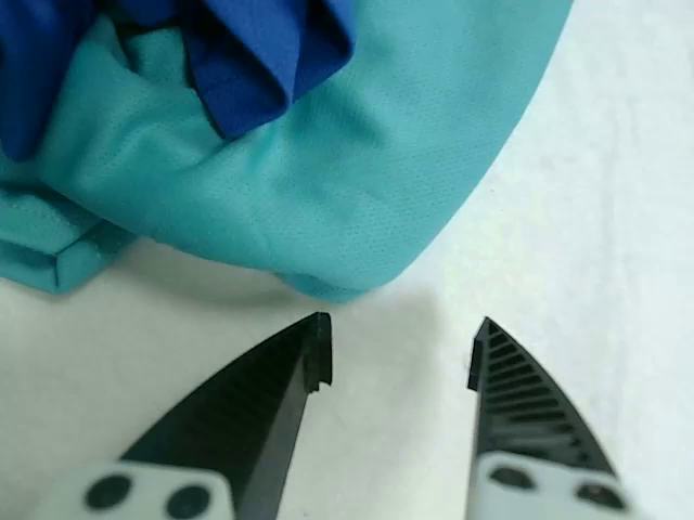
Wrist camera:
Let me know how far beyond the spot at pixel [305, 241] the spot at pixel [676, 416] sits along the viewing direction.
Approximately 2.1 cm.
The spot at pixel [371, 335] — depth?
Approximately 13.5 cm.
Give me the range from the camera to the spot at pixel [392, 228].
Approximately 12.3 cm.
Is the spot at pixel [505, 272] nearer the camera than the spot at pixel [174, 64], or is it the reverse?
The spot at pixel [174, 64].
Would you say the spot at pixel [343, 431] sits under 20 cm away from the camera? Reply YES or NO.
YES.
